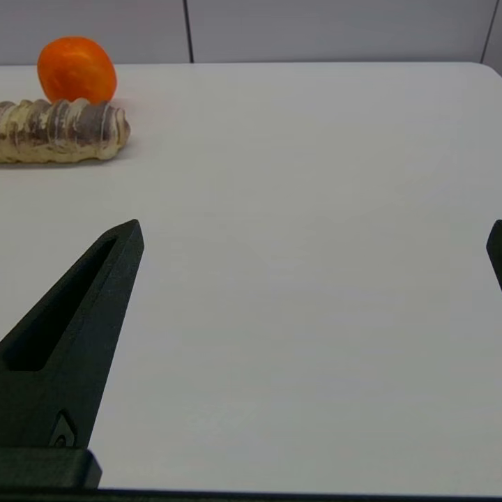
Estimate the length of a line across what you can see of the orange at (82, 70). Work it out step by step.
True size: about 7.6 cm
Endpoints: (37, 70), (114, 70)
Size in the image = 114 - 37 = 77 px
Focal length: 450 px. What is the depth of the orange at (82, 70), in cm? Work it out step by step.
Depth = focal length * true size / size in the image = 450 * 7.6 / 77 = 44.4 cm
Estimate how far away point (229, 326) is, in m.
0.287
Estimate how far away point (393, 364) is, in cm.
26.4
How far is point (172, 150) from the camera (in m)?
0.453
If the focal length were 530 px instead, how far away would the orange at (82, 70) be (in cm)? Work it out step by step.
Depth = focal length * true size / size in the image = 530 * 7.6 / 77 = 52.3 cm
